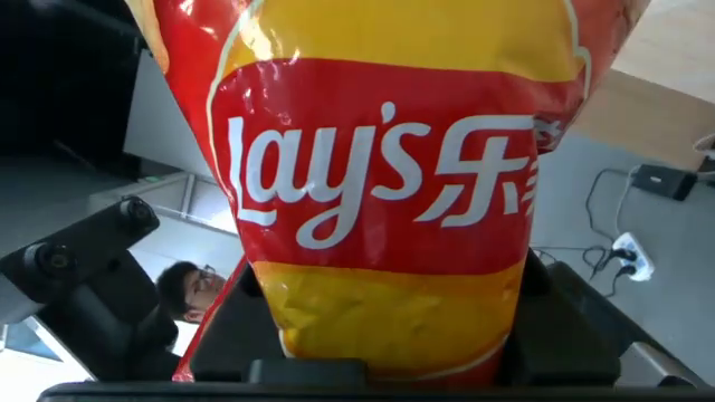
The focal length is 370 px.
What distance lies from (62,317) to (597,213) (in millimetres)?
1906

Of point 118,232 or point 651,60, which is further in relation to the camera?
point 651,60

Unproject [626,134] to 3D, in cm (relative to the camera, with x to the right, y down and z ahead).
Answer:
(88.5, -22.2, 118.0)

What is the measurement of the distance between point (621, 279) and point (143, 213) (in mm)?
1759

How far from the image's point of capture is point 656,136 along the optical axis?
1167mm

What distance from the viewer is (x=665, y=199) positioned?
4.302 ft

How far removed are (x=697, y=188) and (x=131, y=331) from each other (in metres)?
1.606

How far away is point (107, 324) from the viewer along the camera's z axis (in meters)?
0.195

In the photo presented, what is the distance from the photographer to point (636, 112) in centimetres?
114.0

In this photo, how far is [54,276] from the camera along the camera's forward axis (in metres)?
0.170

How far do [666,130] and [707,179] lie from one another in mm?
212

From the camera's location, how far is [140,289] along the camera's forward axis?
21.1 centimetres

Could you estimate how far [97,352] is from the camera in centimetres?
19.6

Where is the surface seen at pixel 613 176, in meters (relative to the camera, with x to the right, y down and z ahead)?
(1.121, -0.110, 1.567)

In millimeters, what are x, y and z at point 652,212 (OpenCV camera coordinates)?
(1120, 39, 1358)

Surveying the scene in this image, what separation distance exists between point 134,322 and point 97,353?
0.023m

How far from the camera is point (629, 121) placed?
1.158m

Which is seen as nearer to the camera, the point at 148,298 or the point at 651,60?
the point at 148,298

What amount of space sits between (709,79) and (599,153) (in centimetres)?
147.2

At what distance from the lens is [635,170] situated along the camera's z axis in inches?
57.17

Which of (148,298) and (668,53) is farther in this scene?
(668,53)
